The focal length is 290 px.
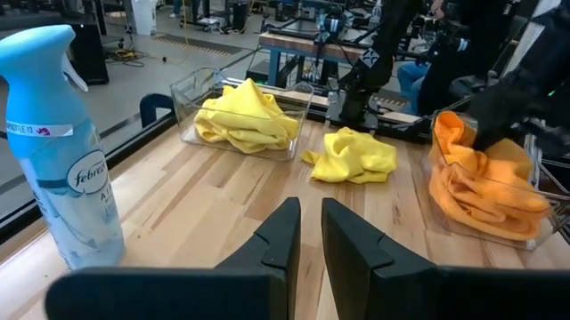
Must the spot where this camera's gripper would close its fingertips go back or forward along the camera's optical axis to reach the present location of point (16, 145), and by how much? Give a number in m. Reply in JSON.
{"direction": "forward", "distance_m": 0.106}

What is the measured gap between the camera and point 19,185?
5.220ft

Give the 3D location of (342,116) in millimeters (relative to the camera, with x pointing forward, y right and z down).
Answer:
(708, 136, -113)

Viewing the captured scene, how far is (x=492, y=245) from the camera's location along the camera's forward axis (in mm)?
423

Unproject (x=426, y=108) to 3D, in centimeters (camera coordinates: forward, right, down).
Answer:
(173.1, 83.9, -32.5)

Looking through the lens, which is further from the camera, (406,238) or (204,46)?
(204,46)

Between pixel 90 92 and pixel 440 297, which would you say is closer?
pixel 440 297

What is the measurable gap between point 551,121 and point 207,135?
0.534m

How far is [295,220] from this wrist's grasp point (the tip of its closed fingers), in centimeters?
2.7

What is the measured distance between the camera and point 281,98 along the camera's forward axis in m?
0.780

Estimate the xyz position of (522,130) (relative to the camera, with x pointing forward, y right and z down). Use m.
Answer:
(0.410, 0.338, -0.047)

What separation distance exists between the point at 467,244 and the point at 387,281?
454 mm

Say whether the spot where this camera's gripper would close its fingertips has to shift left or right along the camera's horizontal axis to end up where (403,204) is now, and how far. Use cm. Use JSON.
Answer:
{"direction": "right", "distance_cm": 18.6}

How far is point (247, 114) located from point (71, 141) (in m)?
0.307

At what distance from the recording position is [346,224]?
0.264 ft

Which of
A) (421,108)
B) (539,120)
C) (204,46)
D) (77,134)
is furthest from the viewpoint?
(204,46)

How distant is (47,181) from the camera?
0.233 meters

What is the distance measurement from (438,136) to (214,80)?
1.635 ft

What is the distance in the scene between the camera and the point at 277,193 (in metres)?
0.467

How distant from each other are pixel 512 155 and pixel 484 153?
0.036 meters

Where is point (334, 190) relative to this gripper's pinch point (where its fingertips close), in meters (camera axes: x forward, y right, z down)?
(0.384, 0.071, 0.029)

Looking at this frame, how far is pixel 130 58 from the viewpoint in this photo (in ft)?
12.234

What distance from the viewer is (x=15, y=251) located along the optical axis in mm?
321

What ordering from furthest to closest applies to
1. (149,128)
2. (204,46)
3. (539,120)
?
(204,46)
(149,128)
(539,120)

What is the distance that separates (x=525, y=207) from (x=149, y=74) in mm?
3762

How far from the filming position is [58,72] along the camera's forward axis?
213 millimetres

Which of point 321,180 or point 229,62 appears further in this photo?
point 229,62
